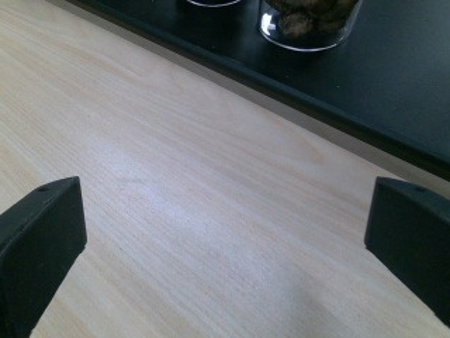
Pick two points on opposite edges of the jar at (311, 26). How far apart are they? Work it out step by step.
True size ≈ 5.8 cm
Edge pixels: (259, 26), (352, 26)
Size in the image = 352 - 259 = 93 px
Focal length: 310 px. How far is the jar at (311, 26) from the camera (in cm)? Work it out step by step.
Depth = focal length × true size / size in the image = 310 × 5.8 / 93 = 19.3 cm
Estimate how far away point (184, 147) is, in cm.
17.2
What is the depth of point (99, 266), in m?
0.137
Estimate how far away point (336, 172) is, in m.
0.158
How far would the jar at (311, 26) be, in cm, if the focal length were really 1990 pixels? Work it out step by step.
Depth = focal length × true size / size in the image = 1990 × 5.8 / 93 = 124.1 cm
